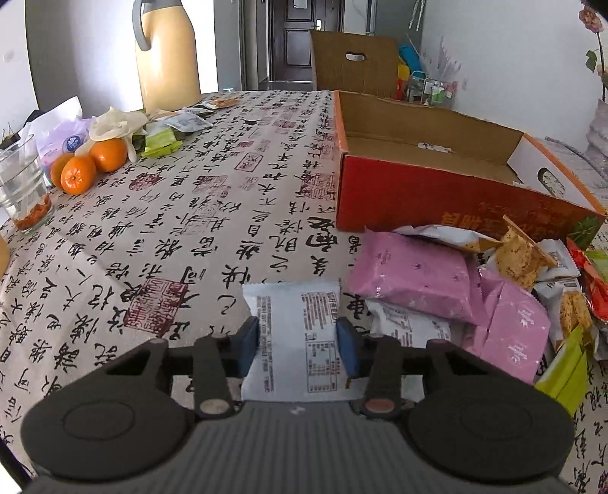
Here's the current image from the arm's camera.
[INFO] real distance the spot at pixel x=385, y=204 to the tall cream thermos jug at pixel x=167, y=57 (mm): 543
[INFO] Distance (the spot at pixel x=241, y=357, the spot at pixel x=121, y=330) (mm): 119
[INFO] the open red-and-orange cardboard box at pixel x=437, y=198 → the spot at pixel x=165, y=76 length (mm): 566
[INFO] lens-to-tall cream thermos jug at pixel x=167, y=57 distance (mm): 433
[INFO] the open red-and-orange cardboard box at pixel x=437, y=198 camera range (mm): 199
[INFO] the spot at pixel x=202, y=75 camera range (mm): 2234
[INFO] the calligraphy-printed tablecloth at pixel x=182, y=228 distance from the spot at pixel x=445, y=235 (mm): 214
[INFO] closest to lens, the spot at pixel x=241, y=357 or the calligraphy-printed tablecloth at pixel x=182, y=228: spot at pixel x=241, y=357
